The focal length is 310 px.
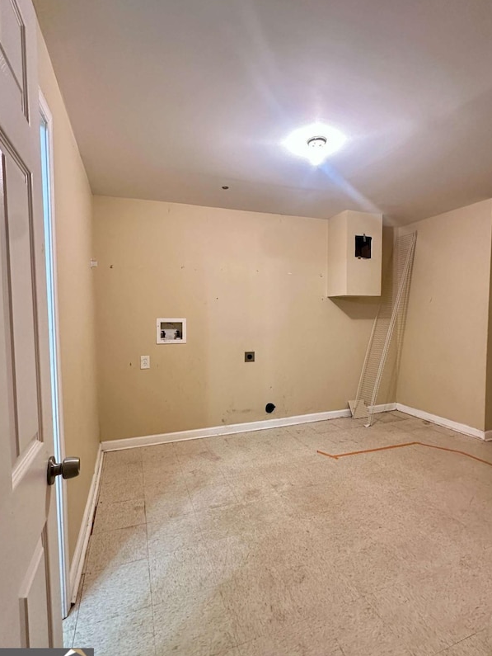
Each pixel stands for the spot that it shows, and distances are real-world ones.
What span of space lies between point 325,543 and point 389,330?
2800 millimetres

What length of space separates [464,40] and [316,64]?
583 mm

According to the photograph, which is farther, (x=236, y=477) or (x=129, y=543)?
(x=236, y=477)

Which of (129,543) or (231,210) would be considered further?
(231,210)

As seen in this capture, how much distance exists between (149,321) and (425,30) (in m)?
2.73

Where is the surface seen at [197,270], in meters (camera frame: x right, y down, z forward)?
(-0.50, -0.59, 3.24)

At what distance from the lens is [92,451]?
238 cm

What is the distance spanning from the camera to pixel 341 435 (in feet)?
10.8

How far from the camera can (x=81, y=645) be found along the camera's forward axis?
1.21 metres

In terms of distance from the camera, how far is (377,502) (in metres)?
2.11

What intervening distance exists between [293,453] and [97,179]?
2.90 metres

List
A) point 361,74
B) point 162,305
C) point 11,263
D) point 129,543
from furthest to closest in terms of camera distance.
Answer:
point 162,305 > point 129,543 > point 361,74 > point 11,263

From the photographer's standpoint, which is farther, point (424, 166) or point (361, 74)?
point (424, 166)

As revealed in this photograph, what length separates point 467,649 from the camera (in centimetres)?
116

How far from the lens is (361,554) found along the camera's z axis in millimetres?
1643

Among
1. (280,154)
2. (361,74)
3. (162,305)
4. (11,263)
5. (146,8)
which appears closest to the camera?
(11,263)

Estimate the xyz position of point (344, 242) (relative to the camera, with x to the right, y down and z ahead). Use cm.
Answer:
(108, -94, 345)

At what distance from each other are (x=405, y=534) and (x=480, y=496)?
2.62 feet

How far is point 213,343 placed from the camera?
3.33 metres

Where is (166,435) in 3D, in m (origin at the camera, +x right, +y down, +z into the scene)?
(-0.80, 1.09, 3.19)

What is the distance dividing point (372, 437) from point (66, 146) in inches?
136

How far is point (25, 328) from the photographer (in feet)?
2.31

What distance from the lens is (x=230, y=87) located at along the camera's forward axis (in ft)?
5.06
